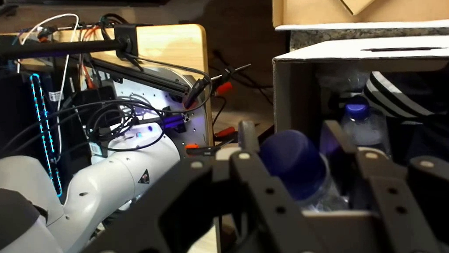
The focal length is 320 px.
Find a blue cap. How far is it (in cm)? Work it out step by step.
Position in the image: (290, 156)
Edges: (270, 136), (319, 188)
Apparent size = √((319 - 270)² + (188 - 136)²) = 71 px
Real size ≈ 3.4 cm
Distance = focal length × real size / apparent size = 320 × 3.4 / 71 = 15.3 cm
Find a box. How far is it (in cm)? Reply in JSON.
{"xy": [423, 1], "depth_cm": 55.3}
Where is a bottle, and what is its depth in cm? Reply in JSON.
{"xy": [364, 124], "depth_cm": 47.2}
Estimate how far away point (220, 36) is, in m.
1.819
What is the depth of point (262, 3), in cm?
164.9
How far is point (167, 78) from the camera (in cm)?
79.5
